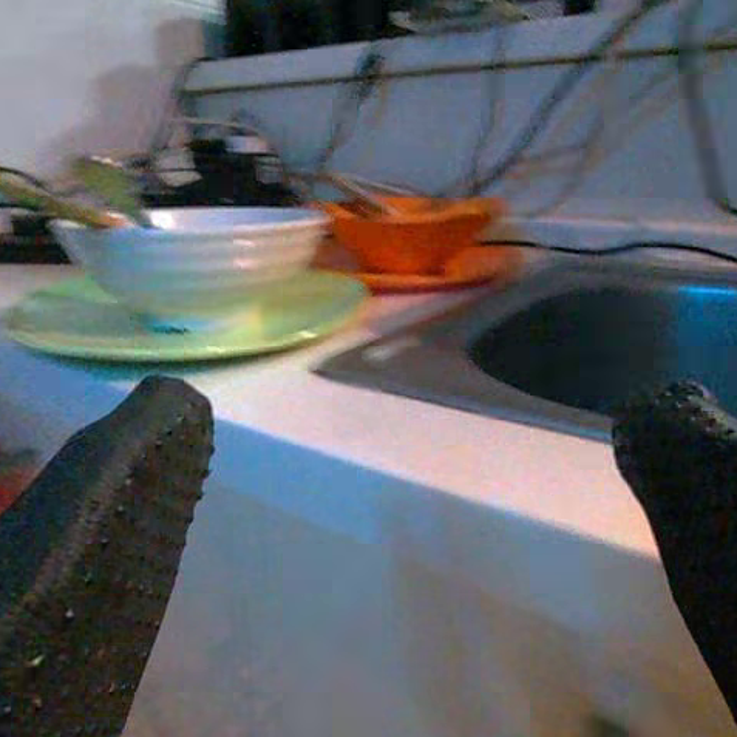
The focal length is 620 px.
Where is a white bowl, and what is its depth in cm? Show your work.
Position in the image: (187, 274)
Edge pixels: (89, 273), (308, 264)
Span in the image = sqrt((308 - 89)^2 + (273 - 264)^2) = 219 px
Physical span ≈ 12.2 cm
Depth = focal length * physical span / span in the image = 620 * 12.2 / 219 = 34.5 cm
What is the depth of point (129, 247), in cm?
31.7
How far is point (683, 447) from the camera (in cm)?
8.3
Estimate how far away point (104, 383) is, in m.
0.312
